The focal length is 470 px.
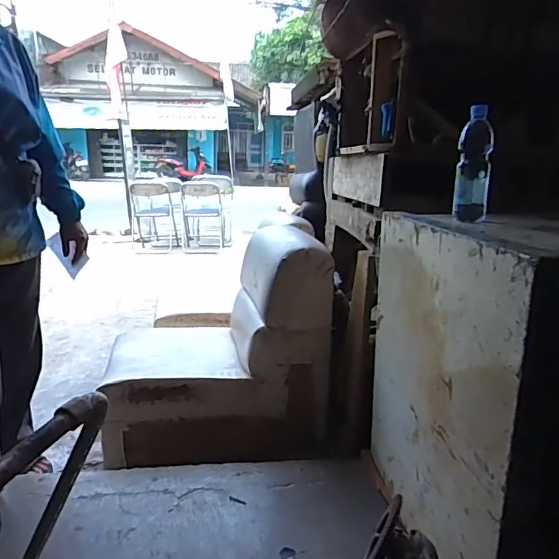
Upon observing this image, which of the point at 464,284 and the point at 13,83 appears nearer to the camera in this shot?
the point at 464,284

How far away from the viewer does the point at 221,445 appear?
147.9 cm

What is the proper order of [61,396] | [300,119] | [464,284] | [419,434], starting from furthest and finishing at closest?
[300,119]
[61,396]
[419,434]
[464,284]

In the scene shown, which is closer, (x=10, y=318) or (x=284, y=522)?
(x=284, y=522)

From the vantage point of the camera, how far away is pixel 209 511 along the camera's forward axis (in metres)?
1.120

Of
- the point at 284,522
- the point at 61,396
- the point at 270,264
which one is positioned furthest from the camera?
the point at 61,396

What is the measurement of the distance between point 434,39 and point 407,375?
0.927m

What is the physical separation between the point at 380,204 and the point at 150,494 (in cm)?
95.8

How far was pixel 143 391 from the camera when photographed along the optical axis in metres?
1.408

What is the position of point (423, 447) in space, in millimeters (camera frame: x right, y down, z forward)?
(286, 333, 931)

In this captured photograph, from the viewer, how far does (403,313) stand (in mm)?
1013

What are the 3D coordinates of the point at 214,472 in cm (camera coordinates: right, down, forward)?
(-17.5, 51.9, 125.7)

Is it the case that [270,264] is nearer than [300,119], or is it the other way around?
[270,264]

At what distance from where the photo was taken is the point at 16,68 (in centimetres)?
113.2

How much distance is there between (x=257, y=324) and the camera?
154.4 centimetres

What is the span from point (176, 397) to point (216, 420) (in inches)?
5.91

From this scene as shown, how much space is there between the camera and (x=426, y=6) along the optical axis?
1.266 metres

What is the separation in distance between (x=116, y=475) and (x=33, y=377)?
1.266ft

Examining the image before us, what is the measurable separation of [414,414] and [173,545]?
59.5cm

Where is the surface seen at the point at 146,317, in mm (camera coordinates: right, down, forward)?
(-741, 213, 2610)

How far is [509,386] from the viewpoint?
25.02 inches

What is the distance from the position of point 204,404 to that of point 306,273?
51.5 centimetres

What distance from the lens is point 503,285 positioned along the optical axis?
63.8 cm
